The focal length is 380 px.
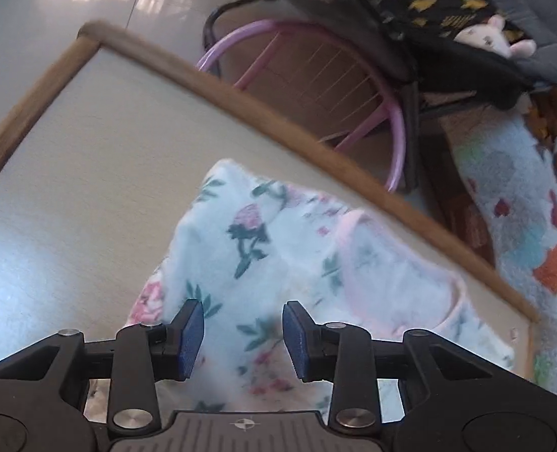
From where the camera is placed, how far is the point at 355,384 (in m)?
0.073

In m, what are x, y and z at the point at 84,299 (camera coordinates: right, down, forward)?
(-0.085, 0.034, 0.150)

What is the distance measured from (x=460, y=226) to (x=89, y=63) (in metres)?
1.115

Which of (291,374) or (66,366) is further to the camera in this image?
(291,374)

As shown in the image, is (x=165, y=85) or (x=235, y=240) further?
(x=165, y=85)

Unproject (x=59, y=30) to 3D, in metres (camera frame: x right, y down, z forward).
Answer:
(-0.491, -0.445, 0.669)

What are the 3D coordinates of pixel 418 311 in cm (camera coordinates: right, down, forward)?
(9.9, 6.0, 25.0)

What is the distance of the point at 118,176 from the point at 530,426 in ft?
0.623

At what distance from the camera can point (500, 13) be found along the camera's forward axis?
0.611 m

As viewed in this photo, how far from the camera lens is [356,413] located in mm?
63

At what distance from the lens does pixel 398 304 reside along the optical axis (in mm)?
243

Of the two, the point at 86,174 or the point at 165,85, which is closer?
the point at 86,174

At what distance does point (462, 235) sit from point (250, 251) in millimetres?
1050

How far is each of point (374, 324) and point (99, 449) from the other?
0.194 m

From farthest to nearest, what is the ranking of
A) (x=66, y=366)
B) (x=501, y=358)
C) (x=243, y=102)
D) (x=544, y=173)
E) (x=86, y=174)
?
(x=544, y=173)
(x=501, y=358)
(x=243, y=102)
(x=86, y=174)
(x=66, y=366)

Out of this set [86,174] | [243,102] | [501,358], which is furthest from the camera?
[501,358]

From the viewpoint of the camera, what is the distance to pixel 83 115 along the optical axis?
6.97 inches

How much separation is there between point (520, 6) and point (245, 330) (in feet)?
3.186

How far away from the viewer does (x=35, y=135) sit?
0.160 meters

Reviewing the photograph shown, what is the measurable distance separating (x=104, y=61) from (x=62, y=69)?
27 mm

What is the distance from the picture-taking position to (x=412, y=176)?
97.3cm

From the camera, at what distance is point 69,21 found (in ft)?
2.265

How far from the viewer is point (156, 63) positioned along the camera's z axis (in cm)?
20.6
